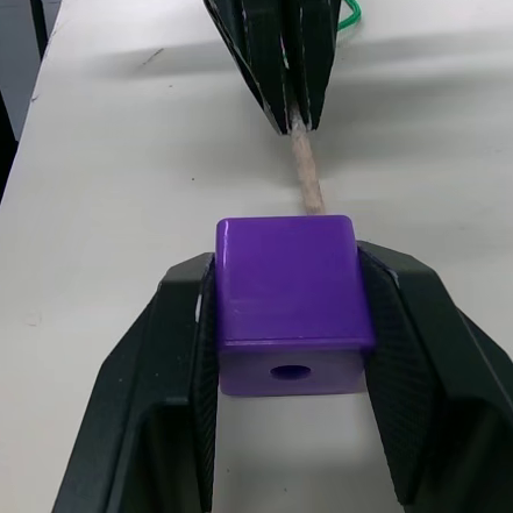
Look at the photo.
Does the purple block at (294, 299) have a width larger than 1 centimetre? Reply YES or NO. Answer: YES
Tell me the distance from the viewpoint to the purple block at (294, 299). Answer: 8.2 centimetres
